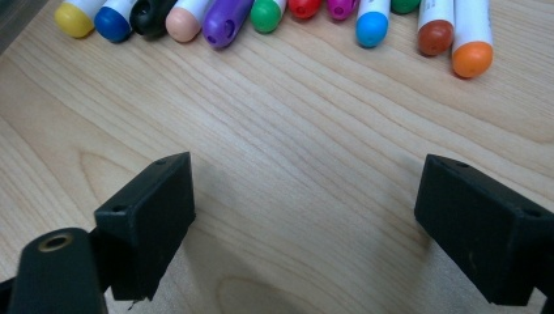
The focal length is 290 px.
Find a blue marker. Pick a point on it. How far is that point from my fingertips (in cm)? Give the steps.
Where the fingertips would meet: at (299, 173), depth ≈ 11.2 cm
Blue marker: at (371, 24), depth ≈ 12.9 cm
Ahead = object depth - fingertip depth = 12.9 - 11.2 = 1.7 cm
Right of the fingertips ≈ 3.5 cm
Down from the fingertips ≈ -6.7 cm
Distance = sqrt(ahead^2 + right^2 + down^2) = sqrt(1.7^2 + 3.5^2 + (-6.7)^2) = 7.7 cm
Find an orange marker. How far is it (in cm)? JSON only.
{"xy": [472, 49], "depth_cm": 12.1}
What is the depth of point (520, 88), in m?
0.128
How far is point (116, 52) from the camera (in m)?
0.139
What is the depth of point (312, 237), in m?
0.098
